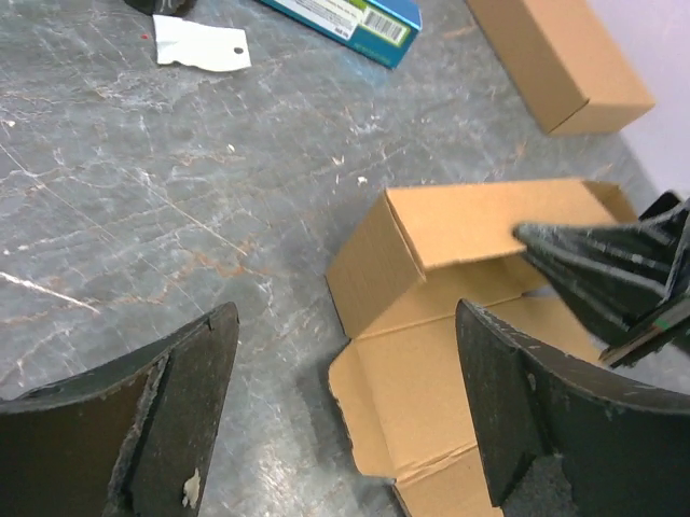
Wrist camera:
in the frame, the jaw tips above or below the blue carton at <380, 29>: below
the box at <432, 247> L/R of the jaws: right
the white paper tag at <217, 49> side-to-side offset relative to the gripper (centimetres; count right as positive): -10.0
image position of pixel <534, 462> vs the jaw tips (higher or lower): lower
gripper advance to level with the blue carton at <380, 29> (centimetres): 33.3
